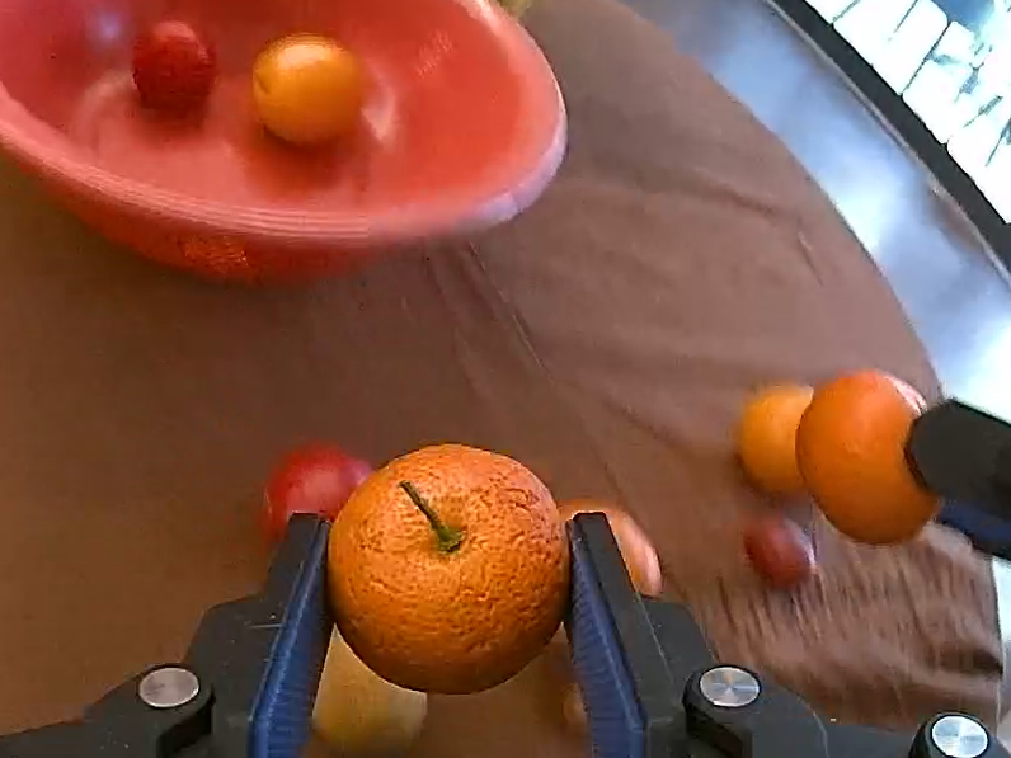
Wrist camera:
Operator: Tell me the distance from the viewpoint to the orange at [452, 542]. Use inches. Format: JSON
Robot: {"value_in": 4}
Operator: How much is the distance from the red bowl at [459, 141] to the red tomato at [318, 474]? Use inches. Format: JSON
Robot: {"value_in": 5}
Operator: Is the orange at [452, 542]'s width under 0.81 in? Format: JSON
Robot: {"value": false}
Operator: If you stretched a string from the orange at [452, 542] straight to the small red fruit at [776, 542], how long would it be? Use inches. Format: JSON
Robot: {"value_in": 6}
